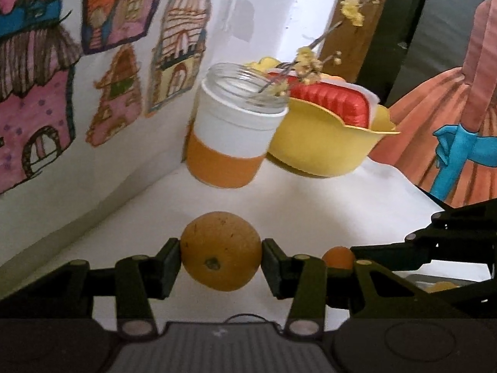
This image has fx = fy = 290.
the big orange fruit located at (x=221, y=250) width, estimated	45 millimeters
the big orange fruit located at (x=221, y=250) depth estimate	143 millimeters
